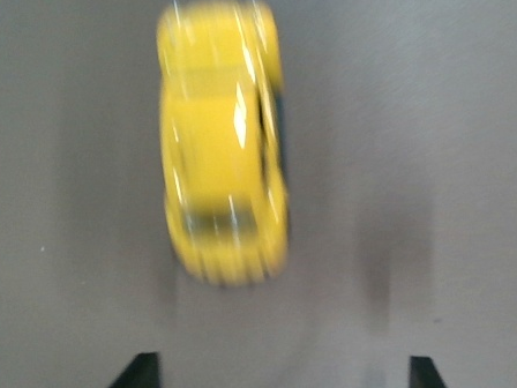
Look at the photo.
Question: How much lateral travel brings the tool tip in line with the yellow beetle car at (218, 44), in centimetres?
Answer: left: 2.4

